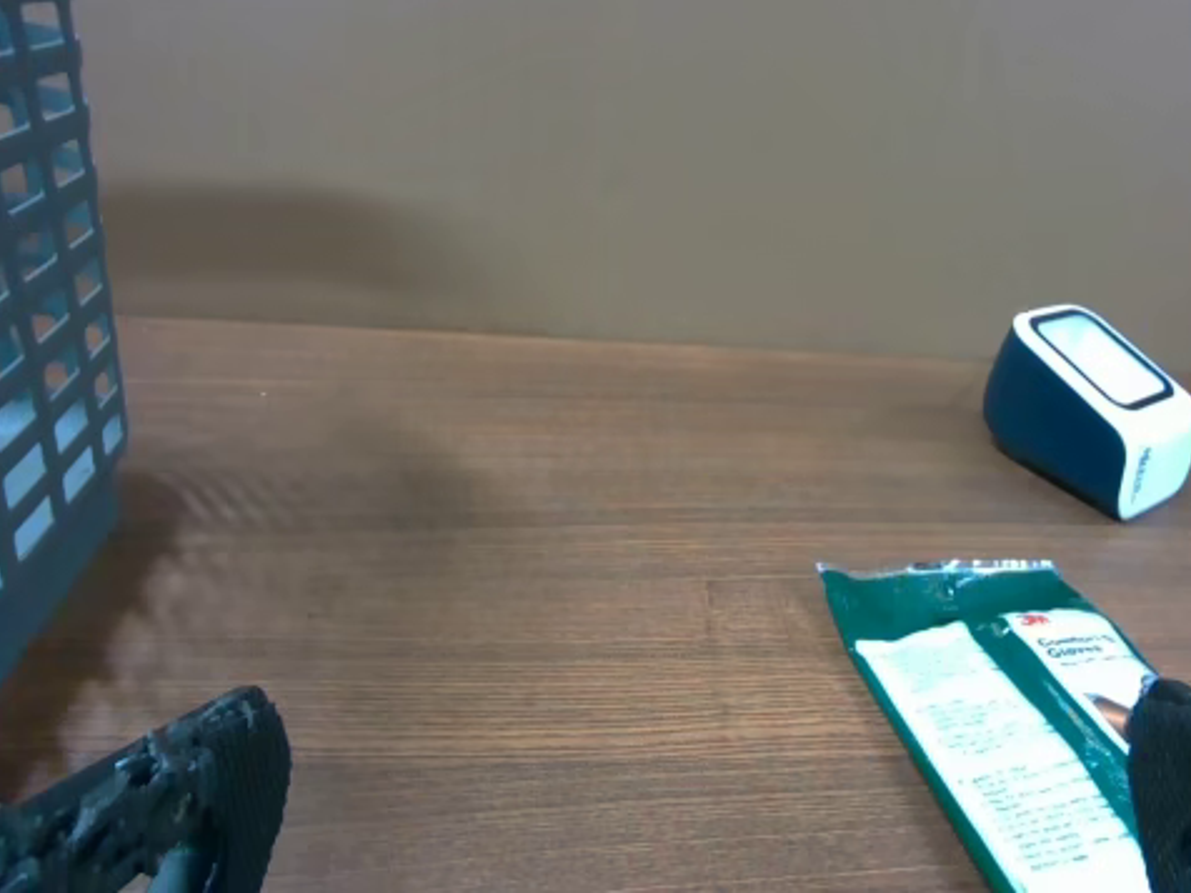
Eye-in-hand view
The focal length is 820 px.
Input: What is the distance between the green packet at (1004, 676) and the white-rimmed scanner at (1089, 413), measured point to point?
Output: Roughly 202 mm.
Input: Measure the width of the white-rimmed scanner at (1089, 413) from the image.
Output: It's about 132 mm across.
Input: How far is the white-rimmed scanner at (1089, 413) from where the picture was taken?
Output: The white-rimmed scanner at (1089, 413) sits about 465 mm away.
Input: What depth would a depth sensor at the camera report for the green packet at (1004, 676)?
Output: I'd say 329 mm.
